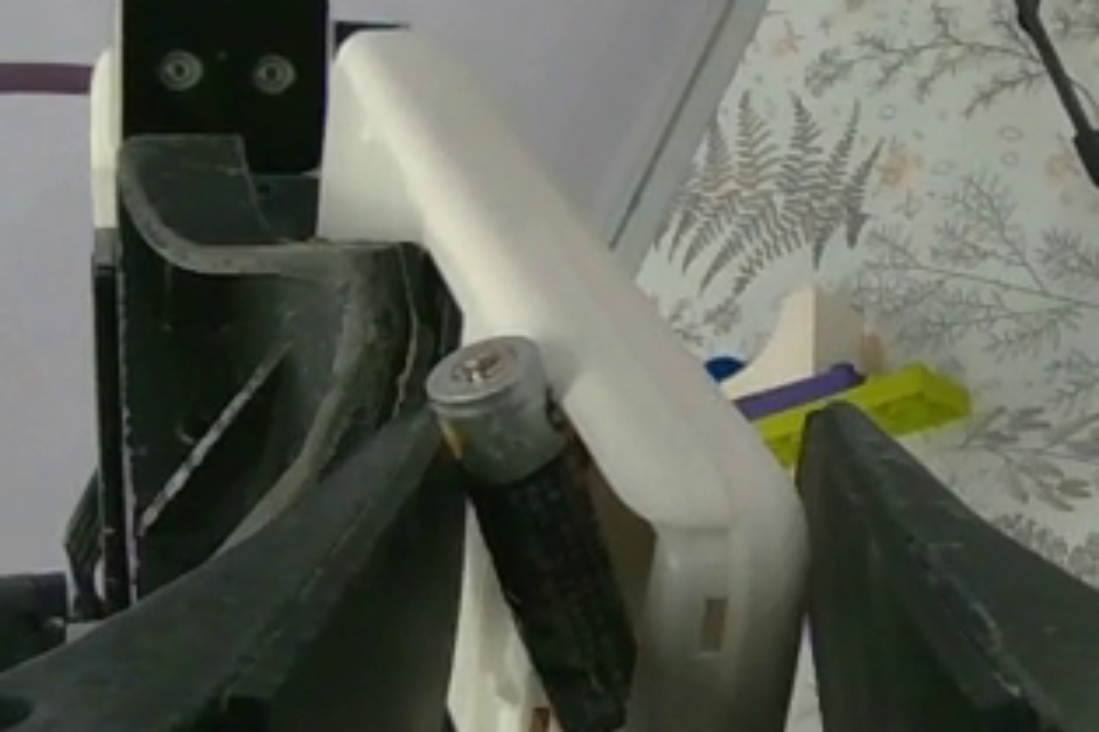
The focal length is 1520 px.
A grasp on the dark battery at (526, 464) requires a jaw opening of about 10 millimetres.
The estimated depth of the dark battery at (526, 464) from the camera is 126 millimetres.
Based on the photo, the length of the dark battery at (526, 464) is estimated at 35 millimetres.
